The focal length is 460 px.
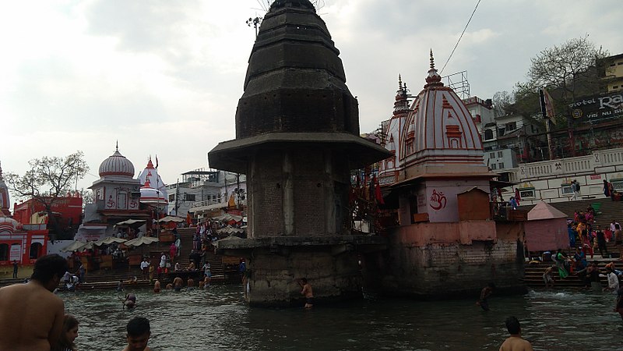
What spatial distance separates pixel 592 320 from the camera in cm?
1170

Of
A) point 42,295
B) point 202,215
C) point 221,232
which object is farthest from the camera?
point 202,215

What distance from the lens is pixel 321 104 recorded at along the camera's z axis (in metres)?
17.1

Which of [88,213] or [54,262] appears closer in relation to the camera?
[54,262]

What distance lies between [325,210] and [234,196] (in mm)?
43877

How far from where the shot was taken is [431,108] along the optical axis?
19.8m

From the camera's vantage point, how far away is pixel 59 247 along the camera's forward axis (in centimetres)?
3884

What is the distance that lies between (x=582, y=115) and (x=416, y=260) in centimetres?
3420

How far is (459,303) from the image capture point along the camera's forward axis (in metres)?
15.8

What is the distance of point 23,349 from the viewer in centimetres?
391

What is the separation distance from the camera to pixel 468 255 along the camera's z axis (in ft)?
55.2

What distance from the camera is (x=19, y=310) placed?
156 inches

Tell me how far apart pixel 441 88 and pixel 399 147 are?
8.25m

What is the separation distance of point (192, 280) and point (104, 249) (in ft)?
42.8

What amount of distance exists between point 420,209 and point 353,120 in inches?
176

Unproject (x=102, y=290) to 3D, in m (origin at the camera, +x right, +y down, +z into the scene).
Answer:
(-12.70, 6.98, 27.64)

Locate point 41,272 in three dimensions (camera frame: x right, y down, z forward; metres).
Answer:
(-2.50, 0.90, 4.22)

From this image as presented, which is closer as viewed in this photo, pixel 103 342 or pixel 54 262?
pixel 54 262

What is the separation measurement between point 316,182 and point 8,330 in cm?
1310

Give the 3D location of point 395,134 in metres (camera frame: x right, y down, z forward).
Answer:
(5.56, -2.72, 30.25)

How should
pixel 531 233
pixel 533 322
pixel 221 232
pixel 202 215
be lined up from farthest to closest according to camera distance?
pixel 202 215, pixel 221 232, pixel 531 233, pixel 533 322

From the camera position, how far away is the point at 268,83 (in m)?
17.5
